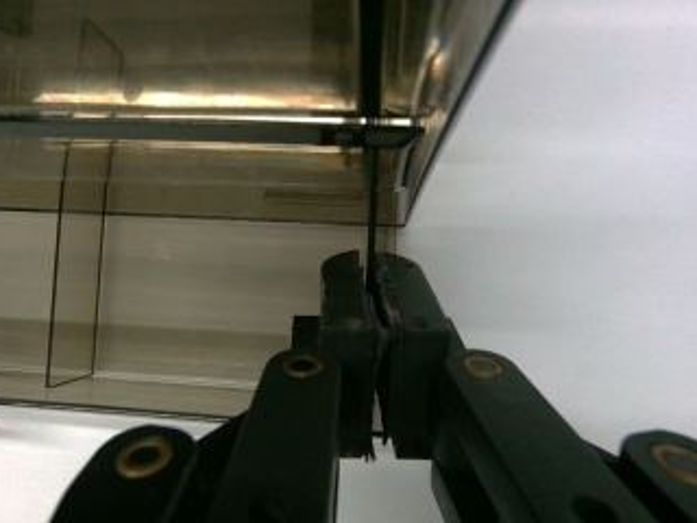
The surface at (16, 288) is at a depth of 126 millimeters.
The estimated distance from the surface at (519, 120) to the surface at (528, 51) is 18 millimeters.
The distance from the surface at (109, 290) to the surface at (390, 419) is 90 millimeters.
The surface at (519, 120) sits 121 millimeters from the camera.
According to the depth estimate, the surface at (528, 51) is 122 millimeters from the camera.
